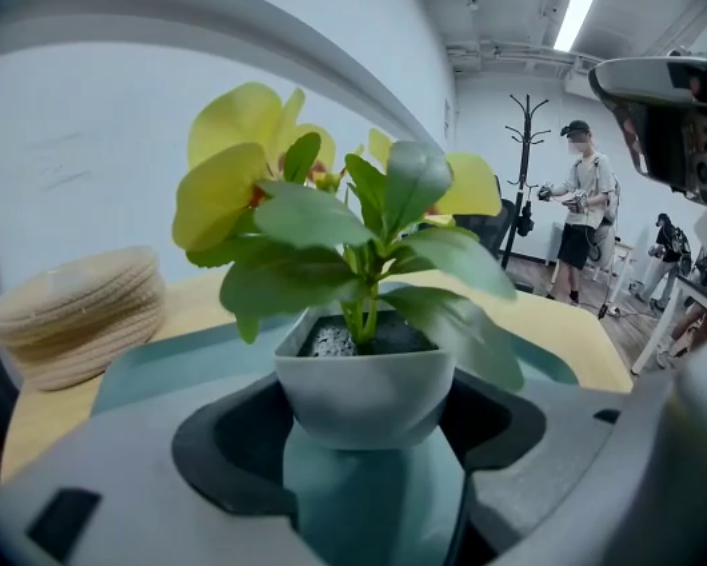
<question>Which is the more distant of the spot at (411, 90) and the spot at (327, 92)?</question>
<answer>Of the two, the spot at (411, 90) and the spot at (327, 92), the farther is the spot at (411, 90).</answer>
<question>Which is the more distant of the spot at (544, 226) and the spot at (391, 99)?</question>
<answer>Of the two, the spot at (544, 226) and the spot at (391, 99), the farther is the spot at (544, 226).</answer>
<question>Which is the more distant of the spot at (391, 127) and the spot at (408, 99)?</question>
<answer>Of the two, the spot at (391, 127) and the spot at (408, 99), the farther is the spot at (391, 127).</answer>
